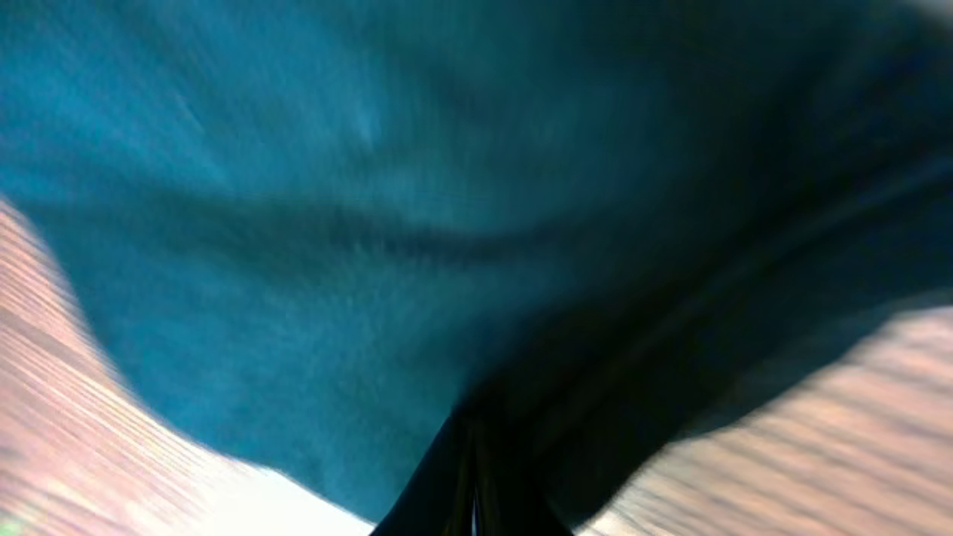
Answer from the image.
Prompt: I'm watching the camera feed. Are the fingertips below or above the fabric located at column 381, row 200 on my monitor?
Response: Below.

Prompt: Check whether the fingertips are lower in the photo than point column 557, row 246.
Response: Yes.

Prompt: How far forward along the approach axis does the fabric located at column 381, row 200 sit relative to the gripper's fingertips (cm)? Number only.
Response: 5.6

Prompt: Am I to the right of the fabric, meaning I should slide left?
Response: Yes.

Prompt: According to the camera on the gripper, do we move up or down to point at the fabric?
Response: up

